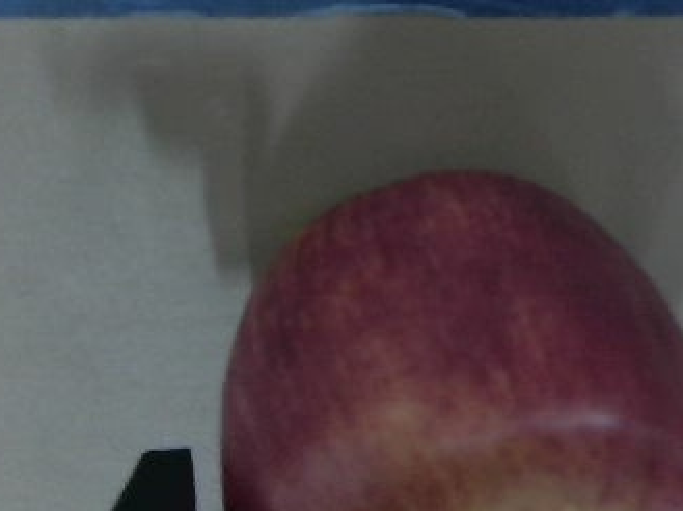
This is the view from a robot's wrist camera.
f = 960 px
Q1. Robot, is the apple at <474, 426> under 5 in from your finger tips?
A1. yes

